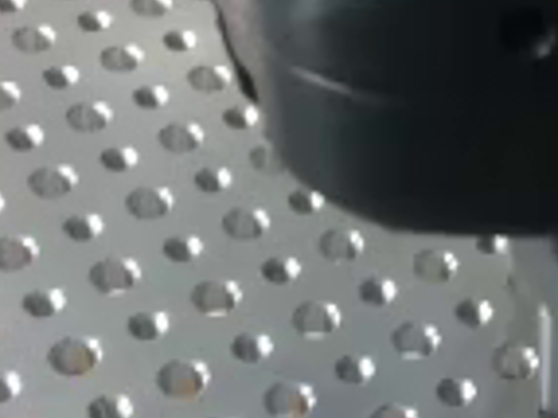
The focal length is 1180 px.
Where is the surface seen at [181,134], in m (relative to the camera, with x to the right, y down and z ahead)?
(-0.021, -0.016, 0.271)

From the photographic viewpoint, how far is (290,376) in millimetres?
226

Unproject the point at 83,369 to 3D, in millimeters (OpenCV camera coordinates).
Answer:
(-36, 30, 232)

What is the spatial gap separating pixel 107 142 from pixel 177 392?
2.59 inches

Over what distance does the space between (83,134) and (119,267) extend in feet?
0.121

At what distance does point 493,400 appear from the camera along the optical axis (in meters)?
0.222

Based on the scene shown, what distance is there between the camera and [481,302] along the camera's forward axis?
23.8cm

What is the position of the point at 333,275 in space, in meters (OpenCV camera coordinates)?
(0.011, 0.013, 0.242)

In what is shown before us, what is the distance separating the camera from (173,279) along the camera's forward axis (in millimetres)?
242

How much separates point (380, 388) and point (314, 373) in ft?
0.042

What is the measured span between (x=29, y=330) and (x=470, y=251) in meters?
0.087

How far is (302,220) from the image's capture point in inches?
9.93

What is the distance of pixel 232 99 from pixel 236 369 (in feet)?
0.241

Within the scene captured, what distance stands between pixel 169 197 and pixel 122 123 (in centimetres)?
2.4

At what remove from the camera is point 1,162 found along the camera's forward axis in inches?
10.35

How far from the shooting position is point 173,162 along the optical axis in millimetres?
263

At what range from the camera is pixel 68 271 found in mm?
243

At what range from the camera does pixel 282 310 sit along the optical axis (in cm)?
23.6
